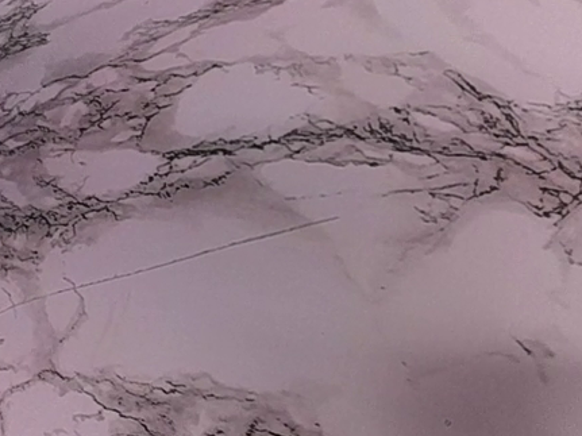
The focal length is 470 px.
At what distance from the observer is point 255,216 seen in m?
0.176

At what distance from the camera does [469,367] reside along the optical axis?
134mm

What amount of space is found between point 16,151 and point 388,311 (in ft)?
0.713

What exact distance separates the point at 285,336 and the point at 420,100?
0.349 ft

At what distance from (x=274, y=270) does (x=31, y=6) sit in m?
0.312

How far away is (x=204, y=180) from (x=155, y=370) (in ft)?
0.255

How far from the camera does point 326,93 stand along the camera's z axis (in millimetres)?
192

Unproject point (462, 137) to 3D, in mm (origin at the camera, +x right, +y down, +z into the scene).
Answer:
(65, -32, 169)

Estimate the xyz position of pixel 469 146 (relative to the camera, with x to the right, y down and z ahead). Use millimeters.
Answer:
(67, -28, 166)

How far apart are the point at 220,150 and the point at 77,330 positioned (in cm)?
9.6

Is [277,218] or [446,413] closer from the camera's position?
[446,413]

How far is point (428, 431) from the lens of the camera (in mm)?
129

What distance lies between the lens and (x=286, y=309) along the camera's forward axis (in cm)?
15.8

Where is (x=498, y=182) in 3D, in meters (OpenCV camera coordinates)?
(0.075, -0.013, 0.157)

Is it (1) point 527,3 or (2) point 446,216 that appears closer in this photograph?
(2) point 446,216

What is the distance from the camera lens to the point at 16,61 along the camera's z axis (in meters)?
0.276

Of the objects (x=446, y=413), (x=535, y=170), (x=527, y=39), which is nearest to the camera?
(x=446, y=413)

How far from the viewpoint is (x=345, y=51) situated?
20.0 centimetres

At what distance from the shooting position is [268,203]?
177 millimetres

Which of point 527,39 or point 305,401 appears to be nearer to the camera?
point 305,401

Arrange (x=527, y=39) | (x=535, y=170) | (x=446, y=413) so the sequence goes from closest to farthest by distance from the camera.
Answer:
(x=446, y=413) < (x=535, y=170) < (x=527, y=39)

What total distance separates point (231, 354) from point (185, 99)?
4.74 inches

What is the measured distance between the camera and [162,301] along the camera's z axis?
0.560 ft
